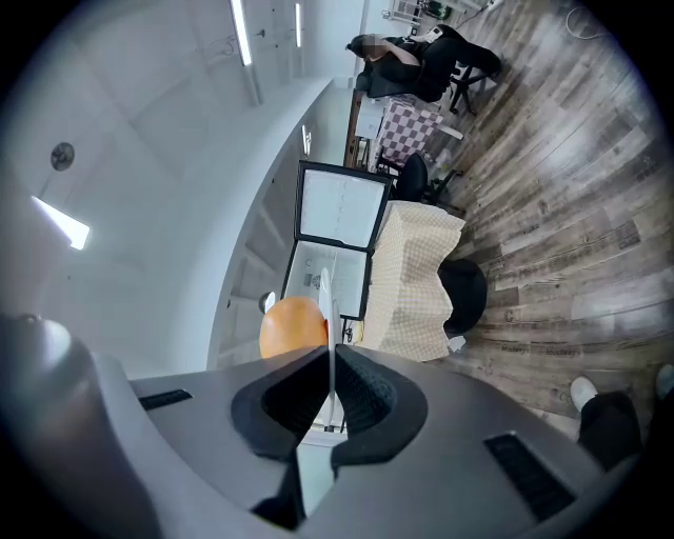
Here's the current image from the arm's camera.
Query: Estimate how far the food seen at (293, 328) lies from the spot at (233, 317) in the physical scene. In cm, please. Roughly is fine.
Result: approximately 386cm
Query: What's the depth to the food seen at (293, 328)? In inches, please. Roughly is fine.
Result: approximately 5in
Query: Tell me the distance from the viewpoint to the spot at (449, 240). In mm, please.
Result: approximately 484mm
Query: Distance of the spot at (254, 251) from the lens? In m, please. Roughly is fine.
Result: approximately 3.36m
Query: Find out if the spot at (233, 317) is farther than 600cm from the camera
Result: nope
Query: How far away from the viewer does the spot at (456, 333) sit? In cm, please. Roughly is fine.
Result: approximately 92cm
